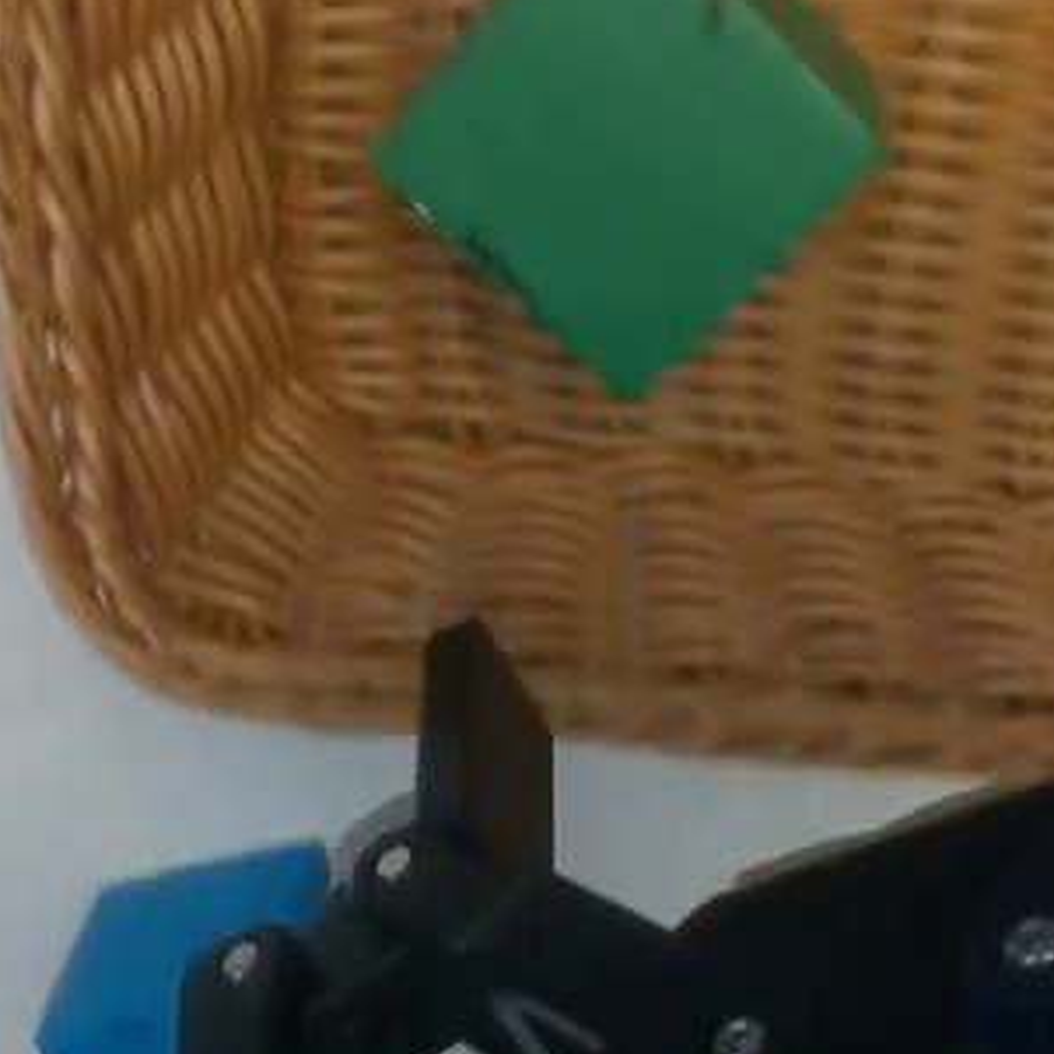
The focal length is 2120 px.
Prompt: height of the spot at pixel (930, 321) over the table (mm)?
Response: 16 mm

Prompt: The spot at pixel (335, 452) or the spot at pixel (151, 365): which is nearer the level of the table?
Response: the spot at pixel (335, 452)

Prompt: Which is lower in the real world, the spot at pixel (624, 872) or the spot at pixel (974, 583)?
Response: the spot at pixel (624, 872)

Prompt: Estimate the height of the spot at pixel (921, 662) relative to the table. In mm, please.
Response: 56 mm

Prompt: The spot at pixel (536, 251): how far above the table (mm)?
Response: 68 mm

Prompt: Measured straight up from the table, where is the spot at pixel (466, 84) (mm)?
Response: 67 mm

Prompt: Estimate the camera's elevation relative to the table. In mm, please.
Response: 349 mm

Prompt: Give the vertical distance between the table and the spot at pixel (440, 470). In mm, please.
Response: 20 mm

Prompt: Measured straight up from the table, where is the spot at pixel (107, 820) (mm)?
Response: 0 mm

